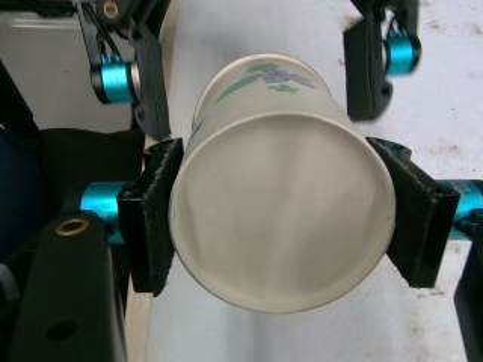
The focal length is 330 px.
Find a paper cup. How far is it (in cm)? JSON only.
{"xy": [281, 202], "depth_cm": 8.2}
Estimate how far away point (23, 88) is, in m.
1.075
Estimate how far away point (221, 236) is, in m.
0.086
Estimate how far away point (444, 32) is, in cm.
30.2
